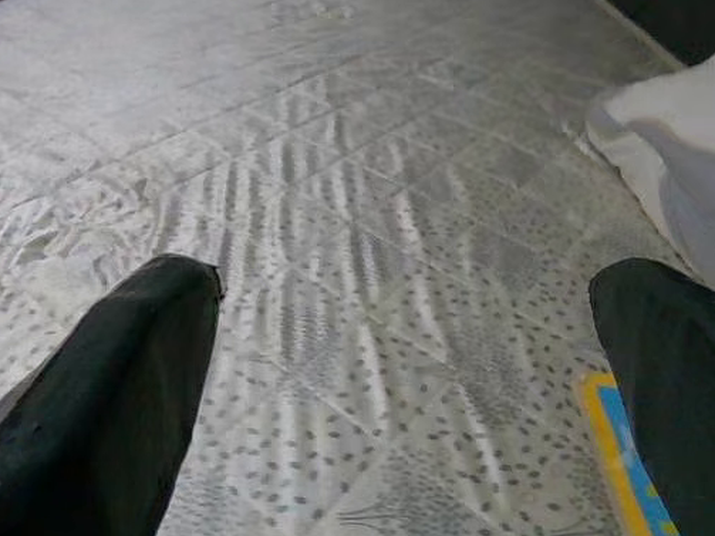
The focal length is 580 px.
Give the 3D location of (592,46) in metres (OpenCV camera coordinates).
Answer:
(0.440, -0.416, 1.062)

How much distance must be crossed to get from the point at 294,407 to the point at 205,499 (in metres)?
0.096

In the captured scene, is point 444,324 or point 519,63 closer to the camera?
point 444,324

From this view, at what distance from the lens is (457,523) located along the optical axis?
1.387 ft

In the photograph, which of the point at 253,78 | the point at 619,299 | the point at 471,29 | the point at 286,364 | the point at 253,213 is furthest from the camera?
the point at 471,29

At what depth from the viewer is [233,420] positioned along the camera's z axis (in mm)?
472

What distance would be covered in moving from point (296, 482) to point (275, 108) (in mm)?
562

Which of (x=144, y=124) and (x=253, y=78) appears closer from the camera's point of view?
(x=144, y=124)

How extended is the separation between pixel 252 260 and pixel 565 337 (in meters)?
0.319

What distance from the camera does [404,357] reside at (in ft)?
1.719

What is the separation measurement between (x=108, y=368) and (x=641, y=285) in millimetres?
76

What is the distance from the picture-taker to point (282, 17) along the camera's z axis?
3.569 ft

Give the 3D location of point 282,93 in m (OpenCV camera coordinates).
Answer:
(-0.114, -0.265, 0.868)

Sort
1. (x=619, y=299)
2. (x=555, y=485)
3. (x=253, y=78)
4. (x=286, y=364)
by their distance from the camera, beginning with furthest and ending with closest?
(x=253, y=78)
(x=286, y=364)
(x=555, y=485)
(x=619, y=299)

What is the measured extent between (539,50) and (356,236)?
63.6cm

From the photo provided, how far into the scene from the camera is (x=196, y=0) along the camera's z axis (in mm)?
1124

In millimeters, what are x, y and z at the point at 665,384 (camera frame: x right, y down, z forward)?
(44, 17, 83)

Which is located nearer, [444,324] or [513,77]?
[444,324]

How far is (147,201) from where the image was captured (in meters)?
0.669

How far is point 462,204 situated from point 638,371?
61.7 centimetres

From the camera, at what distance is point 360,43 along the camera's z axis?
101.9 cm

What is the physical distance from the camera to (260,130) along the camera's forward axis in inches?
31.15

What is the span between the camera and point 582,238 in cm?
66.6
